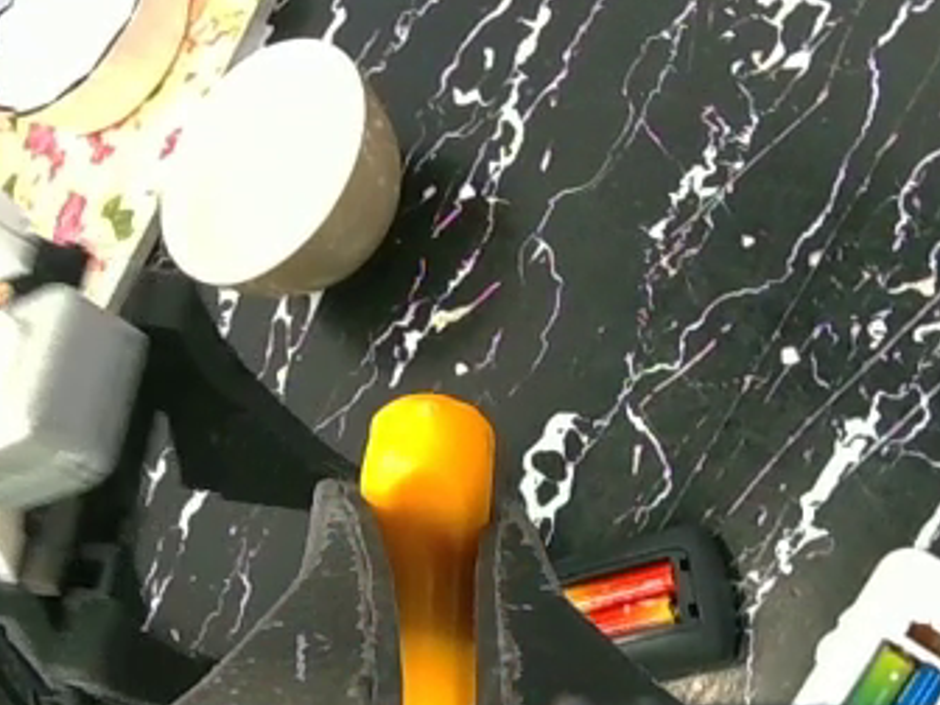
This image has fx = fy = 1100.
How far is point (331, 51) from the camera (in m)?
0.463
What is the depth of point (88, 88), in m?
0.596
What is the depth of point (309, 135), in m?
0.501
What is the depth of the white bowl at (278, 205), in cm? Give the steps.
True span: about 11.5 cm
Edges: (258, 296), (315, 39)
Span in pixels = sqrt((315 - 258)^2 + (296 - 39)^2) = 263 px
Distance = focal length * true span / span in pixels = 1100 * 11.5 / 263 = 48.1 cm
